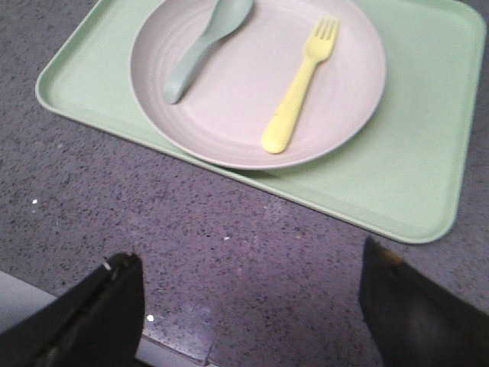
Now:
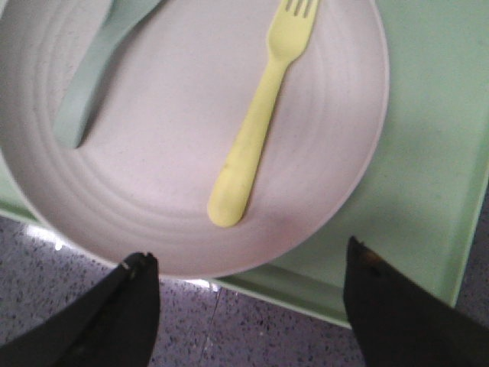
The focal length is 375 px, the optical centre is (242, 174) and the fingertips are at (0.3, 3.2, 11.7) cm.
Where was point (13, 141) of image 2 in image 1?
[140, 92]
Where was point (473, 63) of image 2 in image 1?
[448, 73]
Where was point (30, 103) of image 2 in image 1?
[149, 76]
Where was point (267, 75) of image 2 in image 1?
[303, 67]
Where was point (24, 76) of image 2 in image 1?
[148, 61]
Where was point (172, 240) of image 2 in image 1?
[235, 158]
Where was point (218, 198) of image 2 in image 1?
[269, 133]
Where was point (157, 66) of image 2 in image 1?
[231, 63]
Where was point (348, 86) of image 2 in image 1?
[358, 77]
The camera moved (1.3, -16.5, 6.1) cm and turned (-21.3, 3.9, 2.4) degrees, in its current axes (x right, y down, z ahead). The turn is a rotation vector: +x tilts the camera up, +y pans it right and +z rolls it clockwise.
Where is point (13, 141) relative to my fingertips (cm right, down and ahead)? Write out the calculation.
In image 1: (140, 92)
Lens distortion: small
Without the rotation = (140, 92) rotated by (21.3, -3.9, -2.4) degrees = (84, -74)
Disparity in y = -74 − 141 = -215 px
Pixels from centre = -74 − 174 = -248 px
Depth = (focal length × move down − pixels from centre × move ahead) ÷ disparity = (375 × (-16.5) − (-248) × 6.1) ÷ (-215) = (-6187.5 − (-1512.8)) ÷ (-215) = -4674.7 ÷ (-215) = 21.7 cm
Right of the camera ≈ -13.0 cm
Down from the camera ≈ -1.9 cm
From the fingertips = (right, down, depth) − fingertips = (-13.0, -1.9, 21.7) − (0.3, 3.2, 11.7) = (-13.3, -5.1, 10.0) cm
Between the fingers? no
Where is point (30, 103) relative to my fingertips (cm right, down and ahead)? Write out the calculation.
In image 1: (149, 76)
Lens distortion: small
Without the rotation = (149, 76) rotated by (21.3, -3.9, -2.4) degrees = (92, -97)
Disparity in y = -97 − 103 = -200 px
Pixels from centre = -97 − 174 = -271 px
Depth = (focal length × move down − pixels from centre × move ahead) ÷ disparity = (375 × (-16.5) − (-271) × 6.1) ÷ (-200) = (-6187.5 − (-1653.1)) ÷ (-200) = -4534.4 ÷ (-200) = 22.7 cm
Right of the camera ≈ -12.7 cm
Down from the camera ≈ -4.2 cm
From the fingertips = (right, down, depth) − fingertips = (-12.7, -4.2, 22.7) − (0.3, 3.2, 11.7) = (-13.0, -7.4, 11.0) cm
Between the fingers? no
